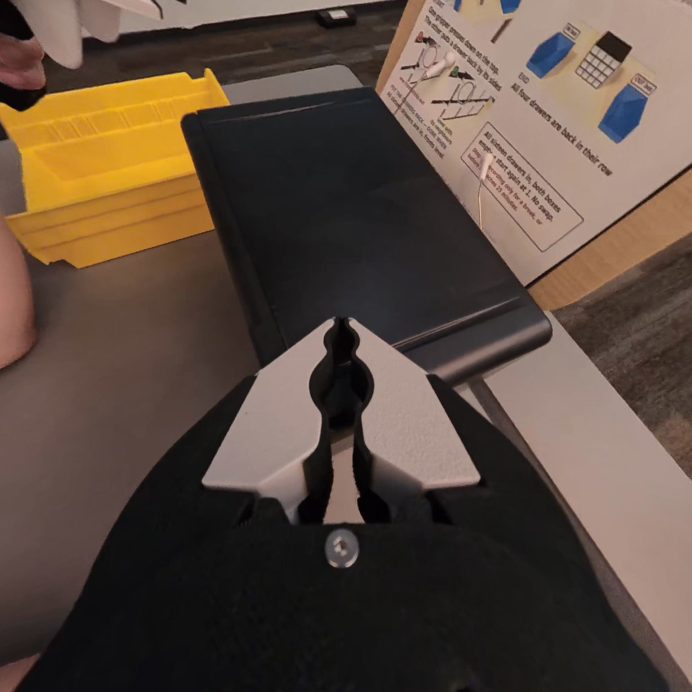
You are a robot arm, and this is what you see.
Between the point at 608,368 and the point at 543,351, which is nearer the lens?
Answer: The point at 543,351.
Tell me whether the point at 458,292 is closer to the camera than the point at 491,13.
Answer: Yes.
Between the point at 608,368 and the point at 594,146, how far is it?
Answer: About 1362mm.
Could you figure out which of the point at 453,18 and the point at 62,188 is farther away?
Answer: The point at 62,188.
